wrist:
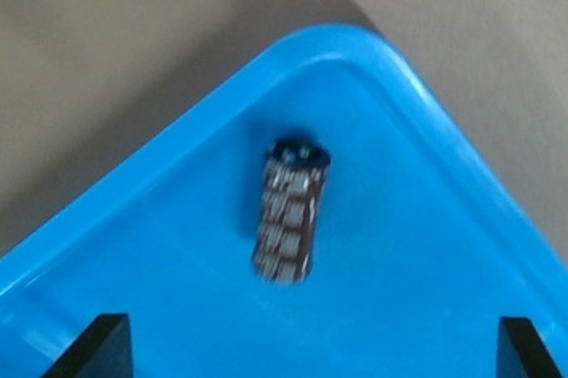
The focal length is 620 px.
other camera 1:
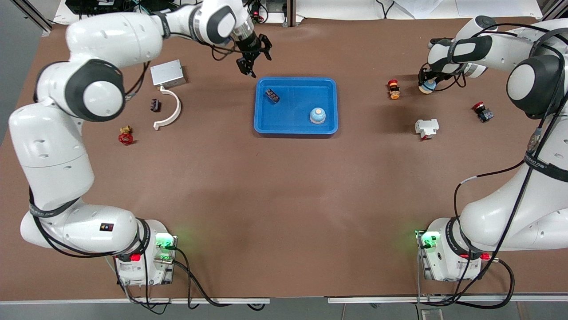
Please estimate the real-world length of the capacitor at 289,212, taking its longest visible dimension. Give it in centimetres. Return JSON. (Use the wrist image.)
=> {"answer_cm": 6.6}
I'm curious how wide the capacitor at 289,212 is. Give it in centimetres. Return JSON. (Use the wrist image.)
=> {"answer_cm": 2.4}
